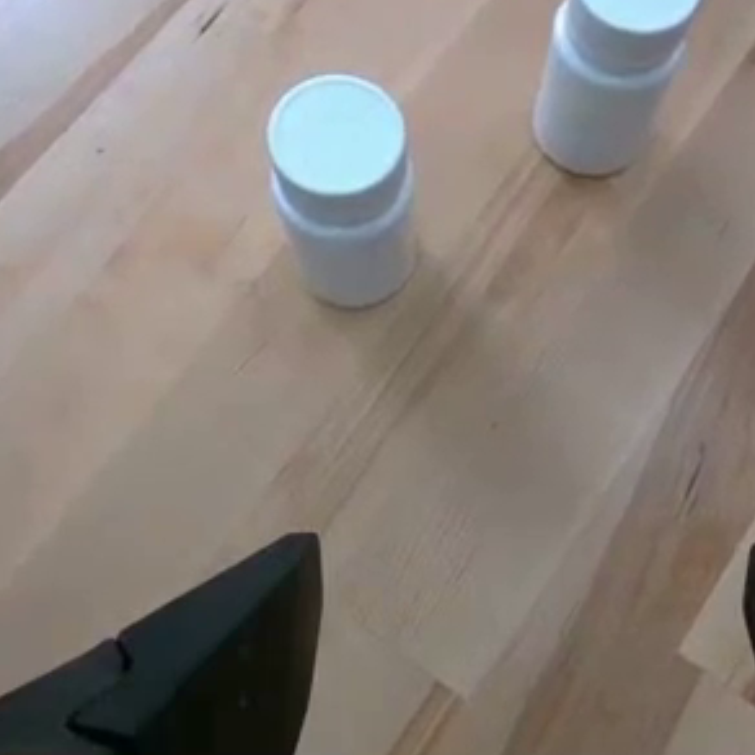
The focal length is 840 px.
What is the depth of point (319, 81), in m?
0.217
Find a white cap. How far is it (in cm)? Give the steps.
Position in the image: (337, 120)
Endpoints: (337, 76), (337, 223)
Size in the image = 223 - 76 = 147 px
Actual size ≈ 3.8 cm
Depth = focal length × actual size / size in the image = 840 × 3.8 / 147 = 21.7 cm
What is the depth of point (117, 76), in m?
0.292
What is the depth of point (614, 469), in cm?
26.8
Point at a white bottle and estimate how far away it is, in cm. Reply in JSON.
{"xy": [629, 9], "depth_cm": 22.7}
